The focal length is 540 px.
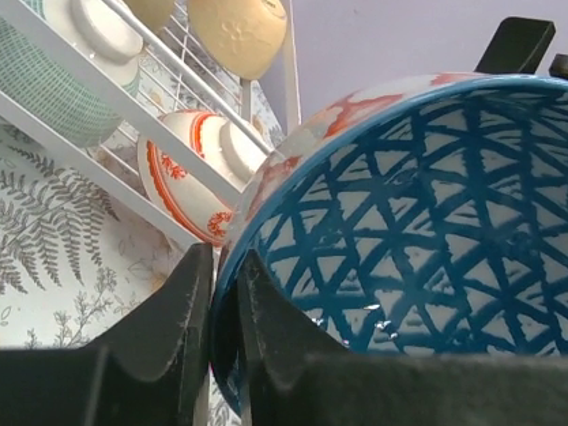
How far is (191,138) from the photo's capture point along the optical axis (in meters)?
0.36

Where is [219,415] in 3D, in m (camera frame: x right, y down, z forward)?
(-0.049, 0.152, 0.403)

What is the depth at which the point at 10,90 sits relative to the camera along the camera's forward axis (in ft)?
0.89

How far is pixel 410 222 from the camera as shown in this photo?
0.585ft

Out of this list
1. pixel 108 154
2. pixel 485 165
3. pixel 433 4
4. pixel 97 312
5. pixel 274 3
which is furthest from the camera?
pixel 433 4

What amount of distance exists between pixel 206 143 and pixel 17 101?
0.418ft

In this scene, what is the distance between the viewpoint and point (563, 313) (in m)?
0.17

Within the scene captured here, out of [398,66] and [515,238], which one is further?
[398,66]

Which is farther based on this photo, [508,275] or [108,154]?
[108,154]

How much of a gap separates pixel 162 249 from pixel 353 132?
33.4cm

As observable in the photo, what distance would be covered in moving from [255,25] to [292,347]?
1.525ft

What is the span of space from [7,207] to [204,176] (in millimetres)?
122

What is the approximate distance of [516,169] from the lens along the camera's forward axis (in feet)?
0.54

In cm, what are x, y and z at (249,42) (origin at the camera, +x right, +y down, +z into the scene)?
(-3.2, -16.1, 50.1)

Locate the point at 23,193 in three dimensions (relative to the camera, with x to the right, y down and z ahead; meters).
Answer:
(-0.166, -0.012, 0.324)

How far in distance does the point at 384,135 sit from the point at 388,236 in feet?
0.12

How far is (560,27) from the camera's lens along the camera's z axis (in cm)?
63.5

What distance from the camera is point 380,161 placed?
0.541ft

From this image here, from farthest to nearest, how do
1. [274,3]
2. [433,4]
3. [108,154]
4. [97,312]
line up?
[433,4] → [274,3] → [108,154] → [97,312]

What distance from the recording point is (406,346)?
18.1 centimetres

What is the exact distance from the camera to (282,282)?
0.17 meters

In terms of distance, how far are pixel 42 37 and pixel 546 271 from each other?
0.23 meters
